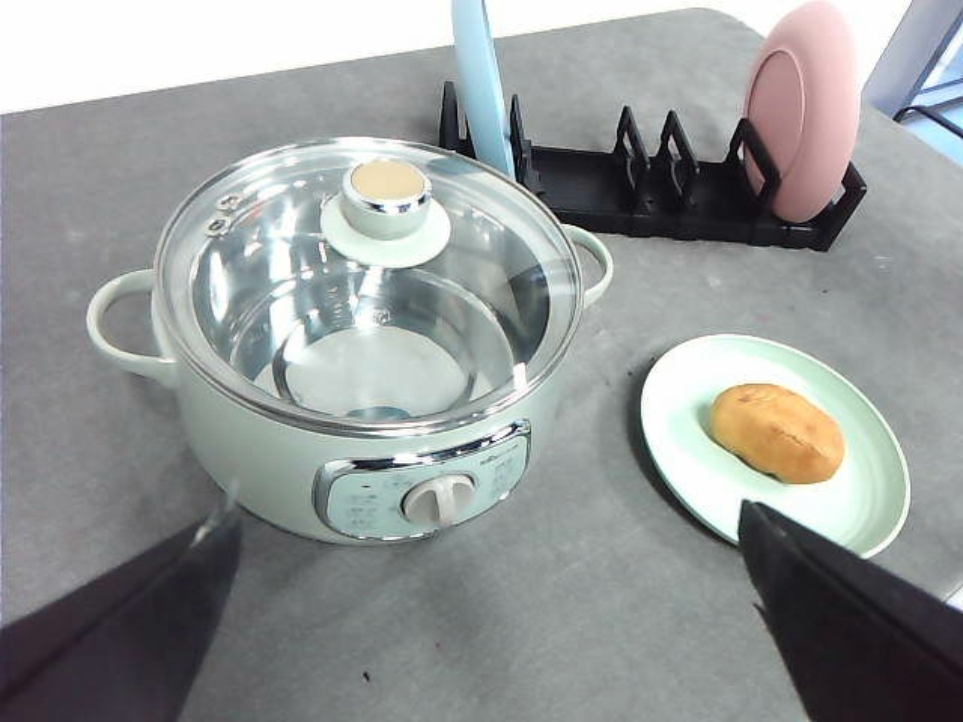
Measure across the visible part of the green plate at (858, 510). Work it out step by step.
Physical size: about 20.1 cm
Edge pixels: (643, 428), (904, 457)
Size in the image = sqrt((904 - 643)^2 + (457 - 428)^2) = 263 px
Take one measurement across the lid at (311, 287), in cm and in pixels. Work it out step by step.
Physical size: about 23.9 cm
Edge pixels: (158, 287), (581, 287)
Size in the image = 581 - 158 = 423 px
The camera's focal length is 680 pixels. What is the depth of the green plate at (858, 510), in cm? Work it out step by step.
Depth = focal length * physical size / size in the image = 680 * 20.1 / 263 = 52.0 cm
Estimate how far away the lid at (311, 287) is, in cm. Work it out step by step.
Depth = focal length * physical size / size in the image = 680 * 23.9 / 423 = 38.4 cm
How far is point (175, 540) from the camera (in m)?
0.105
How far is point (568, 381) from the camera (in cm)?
55.0
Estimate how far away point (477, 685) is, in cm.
39.0
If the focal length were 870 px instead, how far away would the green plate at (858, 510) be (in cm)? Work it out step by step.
Depth = focal length * physical size / size in the image = 870 * 20.1 / 263 = 66.5 cm
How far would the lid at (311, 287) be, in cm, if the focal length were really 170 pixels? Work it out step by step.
Depth = focal length * physical size / size in the image = 170 * 23.9 / 423 = 9.6 cm
